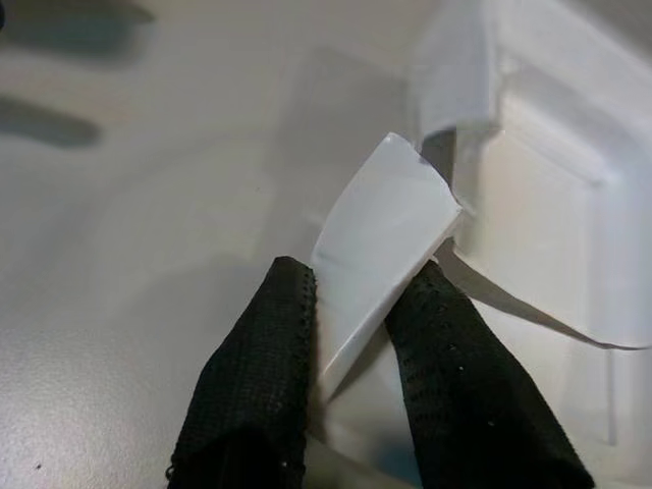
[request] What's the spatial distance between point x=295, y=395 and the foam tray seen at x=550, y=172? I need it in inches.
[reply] My estimate is 5.6 in.
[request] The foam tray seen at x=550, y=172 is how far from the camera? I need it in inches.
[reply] Roughly 6.2 in from the viewpoint.
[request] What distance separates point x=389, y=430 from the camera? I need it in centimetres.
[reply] 8.2 cm or so.
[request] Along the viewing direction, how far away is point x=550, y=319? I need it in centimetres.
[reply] That's 12.3 cm.
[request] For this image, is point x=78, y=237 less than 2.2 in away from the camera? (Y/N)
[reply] N
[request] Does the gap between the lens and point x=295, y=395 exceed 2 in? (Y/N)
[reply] Y
